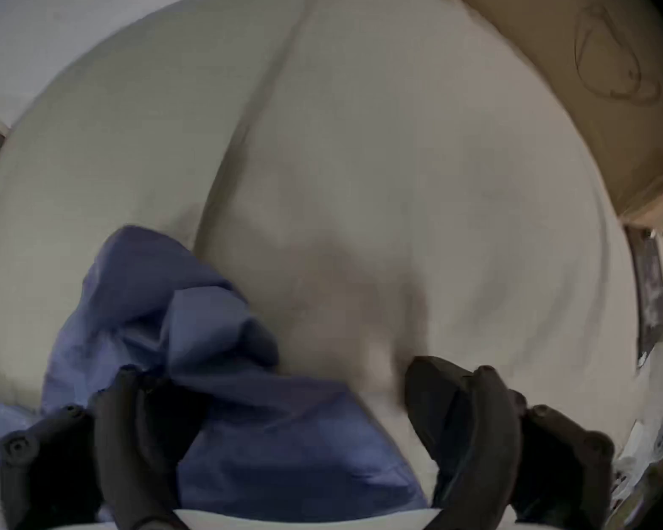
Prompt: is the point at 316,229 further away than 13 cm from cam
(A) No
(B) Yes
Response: A

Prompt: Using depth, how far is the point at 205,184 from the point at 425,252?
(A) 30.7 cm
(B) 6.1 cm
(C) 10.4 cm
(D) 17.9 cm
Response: C

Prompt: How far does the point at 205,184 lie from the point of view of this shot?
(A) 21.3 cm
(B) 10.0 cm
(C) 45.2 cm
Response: B

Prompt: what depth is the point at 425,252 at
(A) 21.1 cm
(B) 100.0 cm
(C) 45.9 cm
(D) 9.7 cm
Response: D

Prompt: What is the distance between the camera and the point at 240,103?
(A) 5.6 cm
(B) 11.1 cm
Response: B

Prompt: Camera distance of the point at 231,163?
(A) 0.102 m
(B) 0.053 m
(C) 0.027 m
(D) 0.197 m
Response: A

